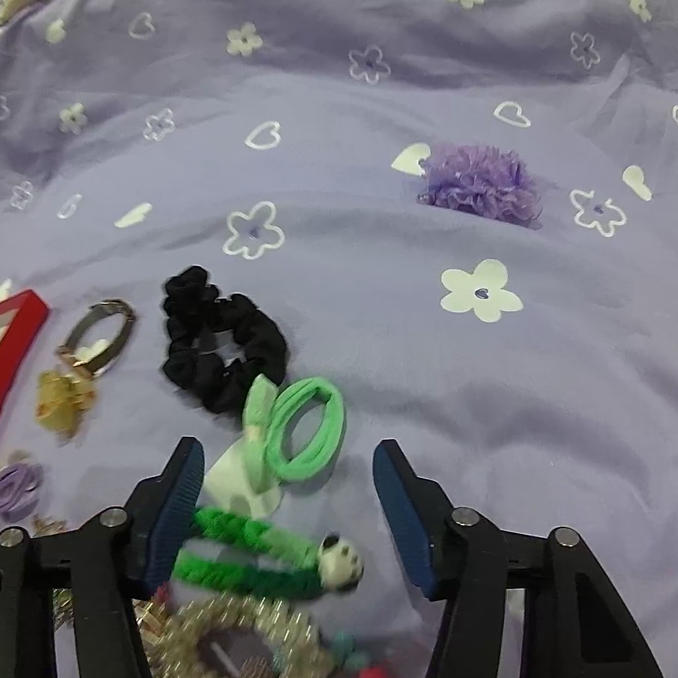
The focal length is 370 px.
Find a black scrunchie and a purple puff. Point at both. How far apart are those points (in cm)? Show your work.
Black scrunchie: at (193, 304), depth ≈ 17.8 cm
Purple puff: at (480, 179), depth ≈ 17.6 cm
Difference in the image plane ≈ 17.5 cm
Depth difference = 17.8 - 17.6 = 0.2 cm
Distance = √(difference in the image plane² + depth difference²) = √(17.5² + 0.2²) = 17.5 cm
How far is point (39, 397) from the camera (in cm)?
19.1
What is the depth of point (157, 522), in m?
0.08
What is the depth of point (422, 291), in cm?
17.6
